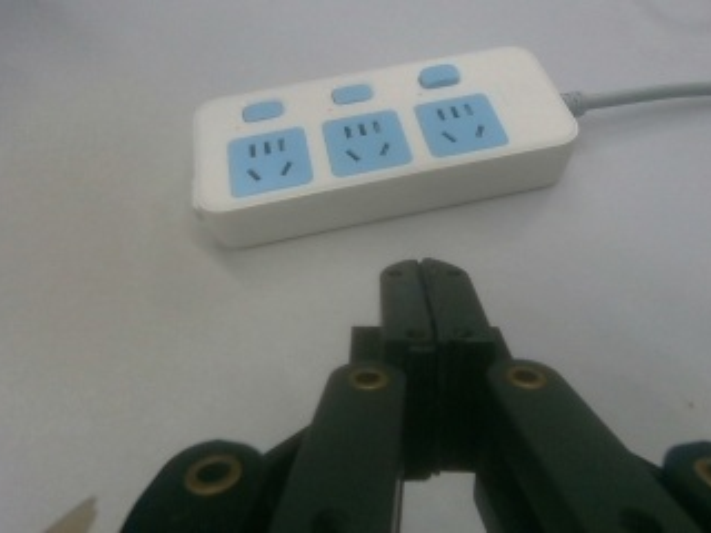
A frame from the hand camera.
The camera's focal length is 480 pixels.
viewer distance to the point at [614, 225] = 8 inches
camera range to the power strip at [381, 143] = 8 inches
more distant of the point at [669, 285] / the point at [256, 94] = the point at [256, 94]
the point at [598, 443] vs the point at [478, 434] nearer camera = the point at [598, 443]
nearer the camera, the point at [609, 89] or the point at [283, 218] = the point at [283, 218]
